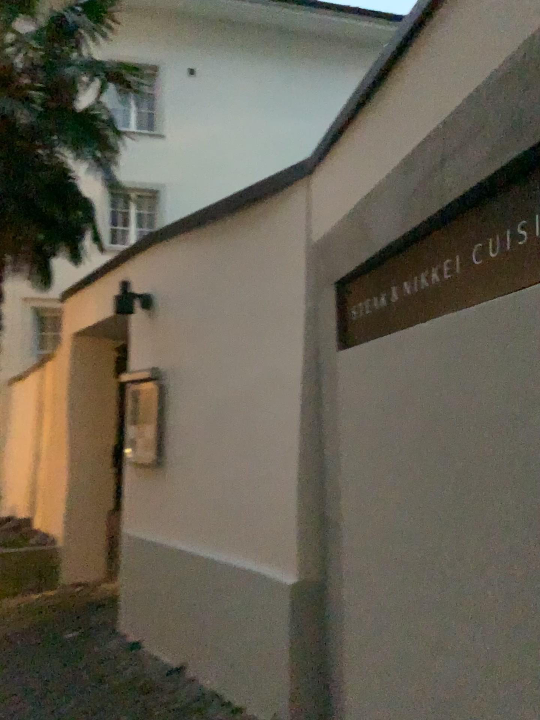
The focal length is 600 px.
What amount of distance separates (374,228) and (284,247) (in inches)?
34.3

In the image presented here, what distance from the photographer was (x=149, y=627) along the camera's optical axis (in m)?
3.47

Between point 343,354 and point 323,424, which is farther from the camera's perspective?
point 323,424

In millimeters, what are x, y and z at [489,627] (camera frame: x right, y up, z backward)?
(506, -631, -1383)

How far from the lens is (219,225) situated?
3363 millimetres

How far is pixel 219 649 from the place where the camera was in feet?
9.51

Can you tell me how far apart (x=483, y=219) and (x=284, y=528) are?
165 cm

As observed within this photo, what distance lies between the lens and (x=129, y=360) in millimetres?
3926

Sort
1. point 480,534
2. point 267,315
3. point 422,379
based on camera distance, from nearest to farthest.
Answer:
point 480,534, point 422,379, point 267,315

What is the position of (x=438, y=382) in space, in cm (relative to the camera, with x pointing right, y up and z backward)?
(46, -8, -163)

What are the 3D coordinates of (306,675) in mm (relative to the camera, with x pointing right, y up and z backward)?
(157, -1346, -2514)

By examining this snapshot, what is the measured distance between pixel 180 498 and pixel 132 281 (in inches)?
61.9

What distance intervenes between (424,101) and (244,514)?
6.51 ft

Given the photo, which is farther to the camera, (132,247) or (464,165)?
(132,247)

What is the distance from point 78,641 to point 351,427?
252cm

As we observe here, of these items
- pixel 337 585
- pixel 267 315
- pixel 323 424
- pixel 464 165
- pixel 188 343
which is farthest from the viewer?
pixel 188 343

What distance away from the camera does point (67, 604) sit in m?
4.41

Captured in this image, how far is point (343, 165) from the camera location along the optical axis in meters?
2.40

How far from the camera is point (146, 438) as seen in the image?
144 inches

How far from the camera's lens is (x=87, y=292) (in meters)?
4.90

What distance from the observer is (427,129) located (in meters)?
1.70

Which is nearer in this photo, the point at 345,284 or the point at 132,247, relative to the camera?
the point at 345,284

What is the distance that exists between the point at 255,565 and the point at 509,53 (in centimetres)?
227
